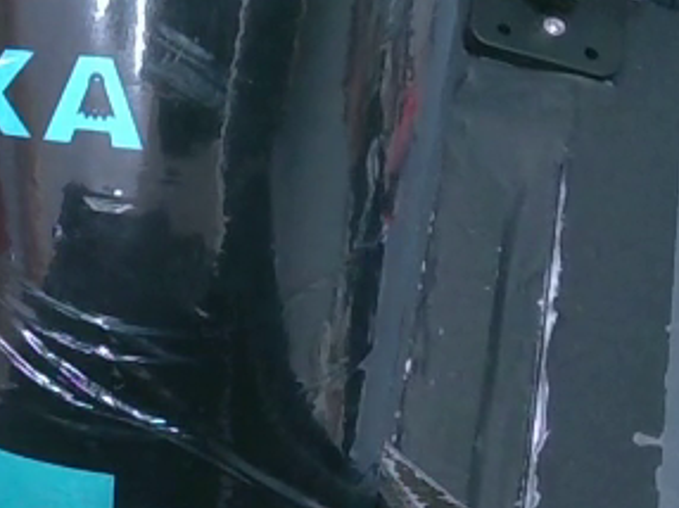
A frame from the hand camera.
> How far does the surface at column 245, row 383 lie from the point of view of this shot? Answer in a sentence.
The surface at column 245, row 383 is at a depth of 8.8 cm.
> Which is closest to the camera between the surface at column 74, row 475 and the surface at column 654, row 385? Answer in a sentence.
Of the surface at column 74, row 475 and the surface at column 654, row 385, the lower depth value goes to the surface at column 74, row 475.
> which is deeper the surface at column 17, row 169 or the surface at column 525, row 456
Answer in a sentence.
Looking at the surface at column 17, row 169 and the surface at column 525, row 456, the one further back is the surface at column 525, row 456.
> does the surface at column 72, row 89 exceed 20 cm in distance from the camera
No
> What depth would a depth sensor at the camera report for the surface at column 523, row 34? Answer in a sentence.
The camera sees the surface at column 523, row 34 at a depth of 43.4 cm.
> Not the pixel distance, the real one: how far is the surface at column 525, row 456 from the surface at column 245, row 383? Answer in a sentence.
As the crow flies, the surface at column 525, row 456 to the surface at column 245, row 383 is 28.7 cm.
